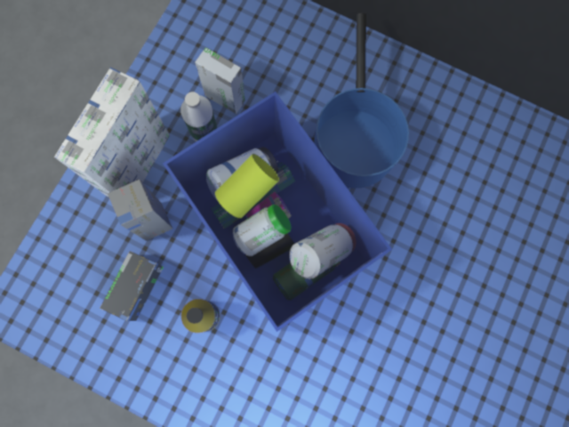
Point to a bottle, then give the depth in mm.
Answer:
[200,316], 983 mm

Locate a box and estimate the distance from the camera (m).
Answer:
(220, 80), 1.088 m

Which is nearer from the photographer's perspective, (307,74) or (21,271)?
(21,271)

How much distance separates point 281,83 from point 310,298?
20.50 inches

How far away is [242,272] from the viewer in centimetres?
115.4

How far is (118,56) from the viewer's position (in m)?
2.196

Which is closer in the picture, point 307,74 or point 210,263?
point 210,263

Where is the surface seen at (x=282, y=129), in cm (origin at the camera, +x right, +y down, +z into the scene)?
(-0.5, -18.3, 112.4)

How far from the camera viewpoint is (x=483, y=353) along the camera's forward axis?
3.716 feet

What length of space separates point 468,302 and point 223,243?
567 millimetres

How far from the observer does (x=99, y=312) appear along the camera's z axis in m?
1.132

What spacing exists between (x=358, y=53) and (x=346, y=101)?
109 mm

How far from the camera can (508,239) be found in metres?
1.186

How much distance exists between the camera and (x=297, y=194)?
3.915ft

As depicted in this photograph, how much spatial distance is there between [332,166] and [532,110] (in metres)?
0.541

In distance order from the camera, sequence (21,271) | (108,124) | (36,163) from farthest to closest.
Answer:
(36,163), (21,271), (108,124)

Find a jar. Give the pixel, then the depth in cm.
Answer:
[261,229], 99.6 cm

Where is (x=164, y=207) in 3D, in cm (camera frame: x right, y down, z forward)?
(-27.7, -1.3, 118.3)

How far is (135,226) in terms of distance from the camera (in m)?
1.022

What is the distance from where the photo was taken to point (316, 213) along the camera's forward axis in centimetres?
118.5
